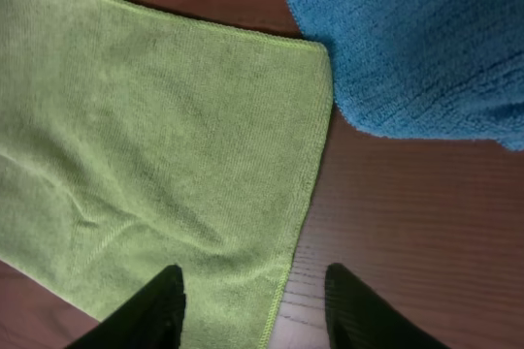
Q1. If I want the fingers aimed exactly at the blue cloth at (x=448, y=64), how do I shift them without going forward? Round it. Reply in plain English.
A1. Move 9 centimeters right and 6 centimeters up.

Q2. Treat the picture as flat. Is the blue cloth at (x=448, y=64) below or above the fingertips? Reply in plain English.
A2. The blue cloth at (x=448, y=64) appears above the fingertips in the picture.

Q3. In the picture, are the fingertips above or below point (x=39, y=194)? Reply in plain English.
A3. In the picture, the fingertips are below point (x=39, y=194).

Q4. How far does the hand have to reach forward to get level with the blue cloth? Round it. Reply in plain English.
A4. It's 8 centimeters.

